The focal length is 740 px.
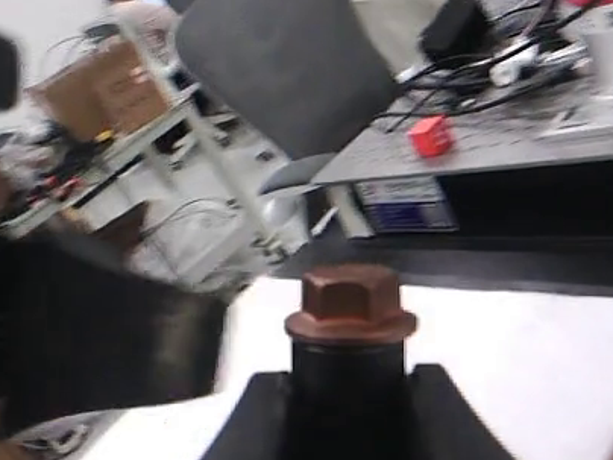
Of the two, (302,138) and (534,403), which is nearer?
(534,403)

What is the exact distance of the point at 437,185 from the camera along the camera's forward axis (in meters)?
0.740

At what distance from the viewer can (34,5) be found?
136.03 inches

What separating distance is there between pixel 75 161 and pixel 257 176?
1.045 metres

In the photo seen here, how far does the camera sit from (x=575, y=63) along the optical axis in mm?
666

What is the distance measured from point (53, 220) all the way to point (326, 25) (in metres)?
1.611

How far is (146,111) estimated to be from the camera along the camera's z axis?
2372 mm

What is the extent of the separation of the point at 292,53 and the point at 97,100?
1013 mm

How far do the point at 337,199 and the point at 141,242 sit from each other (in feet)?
5.884

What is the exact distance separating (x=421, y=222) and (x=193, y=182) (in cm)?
237.3

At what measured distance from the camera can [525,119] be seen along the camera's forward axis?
2.314 ft

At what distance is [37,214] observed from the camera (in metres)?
2.233

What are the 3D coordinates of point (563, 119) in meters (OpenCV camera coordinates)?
(0.229, -0.099, 0.653)

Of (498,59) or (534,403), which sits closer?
(534,403)

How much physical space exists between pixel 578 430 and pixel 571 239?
0.223m

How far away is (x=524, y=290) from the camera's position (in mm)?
596

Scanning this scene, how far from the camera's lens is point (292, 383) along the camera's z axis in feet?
0.373

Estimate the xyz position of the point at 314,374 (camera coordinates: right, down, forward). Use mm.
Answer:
(1, 21, 108)

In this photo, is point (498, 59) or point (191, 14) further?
point (191, 14)

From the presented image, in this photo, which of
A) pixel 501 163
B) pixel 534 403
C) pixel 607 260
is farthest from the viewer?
pixel 501 163

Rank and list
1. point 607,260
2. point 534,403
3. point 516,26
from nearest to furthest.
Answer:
1. point 534,403
2. point 607,260
3. point 516,26

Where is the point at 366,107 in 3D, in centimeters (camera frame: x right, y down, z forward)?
(13.3, -27.3, 164.4)

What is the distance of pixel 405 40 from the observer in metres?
2.573
